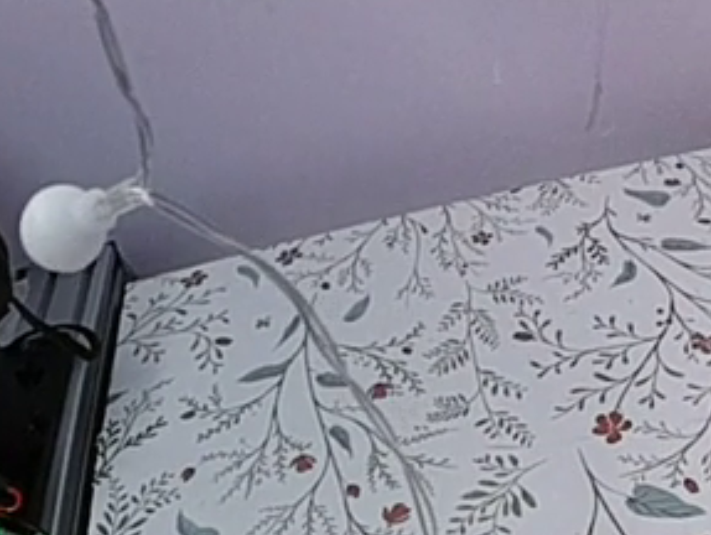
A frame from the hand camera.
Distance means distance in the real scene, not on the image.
- dist point column 457, row 219 to point column 375, row 310? Use a full sentence.
- A string stretched from point column 457, row 219 to point column 375, row 310 would measure 10.3cm.
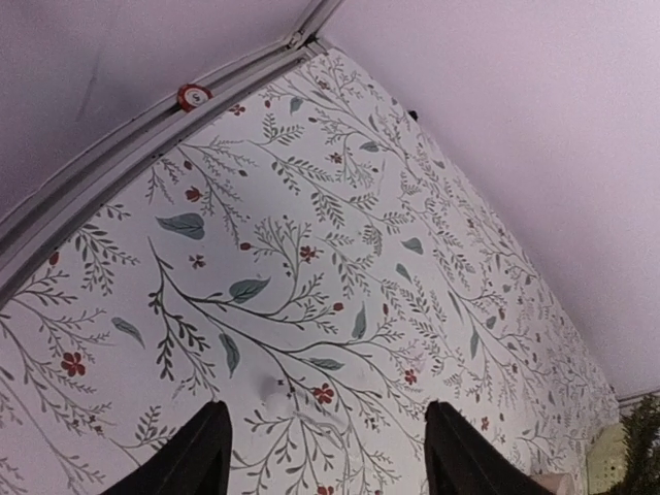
- dist point column 387, row 141 to point column 170, row 169? Use a full sentence.
- A string stretched from point column 387, row 141 to point column 170, row 169 would measure 26.1cm.
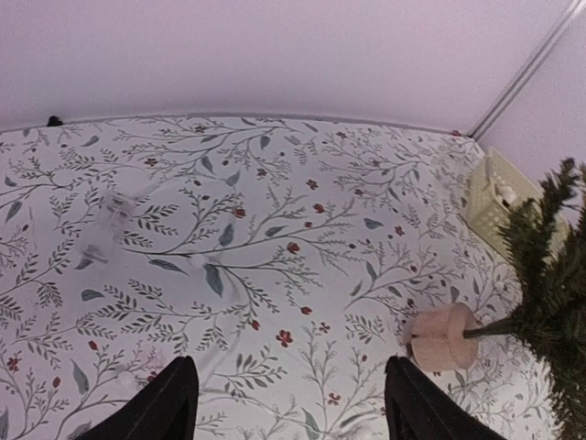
- dist point column 199, row 329 to point column 108, row 426? Use a full sentence.
- A string stretched from point column 199, row 329 to point column 108, row 426 would measure 22.7cm.
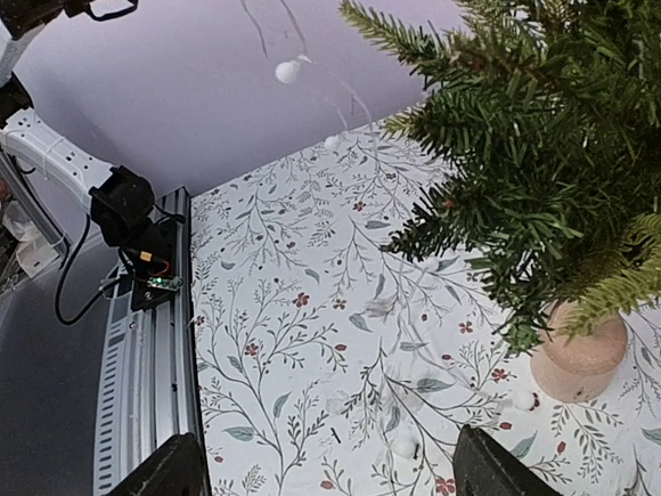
- dist point column 576, row 381 to point column 78, row 425? Use a full sentence.
- A string stretched from point column 576, row 381 to point column 78, row 425 would measure 50.9cm.
